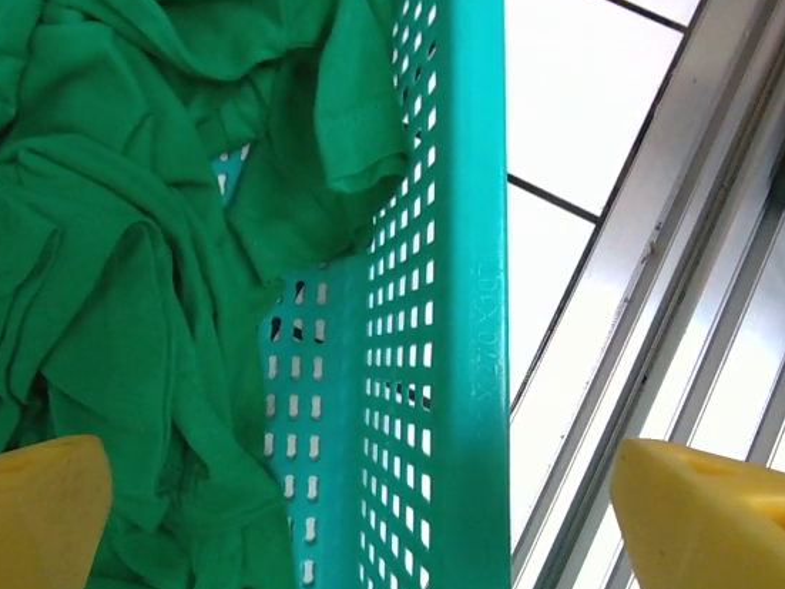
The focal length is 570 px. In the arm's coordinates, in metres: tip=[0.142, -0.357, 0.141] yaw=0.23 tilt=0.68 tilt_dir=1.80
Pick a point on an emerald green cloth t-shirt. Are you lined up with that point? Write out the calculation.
Emerald green cloth t-shirt: pixel (87, 291)
Where the gripper would land if lowered straight down: (358, 422)
Gap right in the image ~ -0.085 m
Gap up in the image ~ 0.042 m
Image right, in the arm's axes = (cos(yaw), sin(yaw)) = (cos(0.23), sin(0.23)) = (0.974, 0.228)
Image up, in the arm's axes = (-sin(yaw), cos(yaw)) = (-0.228, 0.974)
Move = gap right * image right + gap up * image up = -0.085 * (0.974, 0.228) + 0.042 * (-0.228, 0.974) = (-0.092, 0.022) m
Target = tip + move = (0.142, -0.357) + (-0.092, 0.022) = (0.050, -0.335) m
Length of the move = sqrt((-0.092)**2 + 0.022**2) = 0.095 m
Lined up (within 0.02 m)? 0.095 >= 0.02, so no
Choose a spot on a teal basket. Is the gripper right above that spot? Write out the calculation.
Teal basket: pixel (385, 342)
Where the gripper would land if lowered straight down: (358, 422)
Gap right in the image ~ 0.009 m
Gap up in the image ~ 0.028 m
Image right, in the arm's axes = (cos(yaw), sin(yaw)) = (cos(0.23), sin(0.23)) = (0.974, 0.228)
Image up, in the arm's axes = (-sin(yaw), cos(yaw)) = (-0.228, 0.974)
Move = gap right * image right + gap up * image up = 0.009 * (0.974, 0.228) + 0.028 * (-0.228, 0.974) = (0.002, 0.029) m
Target = tip + move = (0.142, -0.357) + (0.002, 0.029) = (0.144, -0.328) m
Length of the move = sqrt(0.002**2 + 0.029**2) = 0.029 m
Lined up (within 0.02 m)? 0.029 >= 0.02, so no
